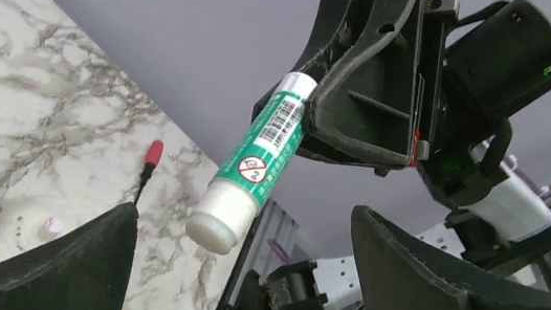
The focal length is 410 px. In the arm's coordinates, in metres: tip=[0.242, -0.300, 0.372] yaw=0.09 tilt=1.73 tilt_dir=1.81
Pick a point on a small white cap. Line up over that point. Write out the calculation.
Small white cap: at (227, 209)
Going straight down, the gripper lands at: (243, 214)
Offset right in the image ≈ -0.014 m
Offset up in the image ≈ -0.015 m
Image right, in the arm's axes = (cos(yaw), sin(yaw)) = (cos(0.09), sin(0.09)) = (0.996, 0.090)
Image up, in the arm's axes = (-sin(yaw), cos(yaw)) = (-0.090, 0.996)
Move = offset right × image right + offset up × image up = -0.014 × (0.996, 0.090) + (-0.015) × (-0.090, 0.996) = (-0.013, -0.016) m
Goal = tip + move = (0.242, -0.300) + (-0.013, -0.016) = (0.229, -0.316) m
Distance to move = √((-0.013)² + (-0.016)²) = 0.021 m
Lined up to begin with (within 0.02 m)? 0.021 ≥ 0.02, so no
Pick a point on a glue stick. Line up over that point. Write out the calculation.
Glue stick: at (241, 187)
Going straight down, the gripper lands at: (243, 214)
Offset right in the image ≈ -0.013 m
Offset up in the image ≈ -0.008 m, ignoring height (the point only appears above the landing spot because of the viewpoint)
Image right, in the arm's axes = (cos(yaw), sin(yaw)) = (cos(0.09), sin(0.09)) = (0.996, 0.090)
Image up, in the arm's axes = (-sin(yaw), cos(yaw)) = (-0.090, 0.996)
Move = offset right × image right + offset up × image up = -0.013 × (0.996, 0.090) + (-0.008) × (-0.090, 0.996) = (-0.012, -0.009) m
Goal = tip + move = (0.242, -0.300) + (-0.012, -0.009) = (0.230, -0.309) m
Distance to move = √((-0.012)² + (-0.009)²) = 0.015 m
Lined up to begin with (within 0.02 m)? 0.015 < 0.02, so yes
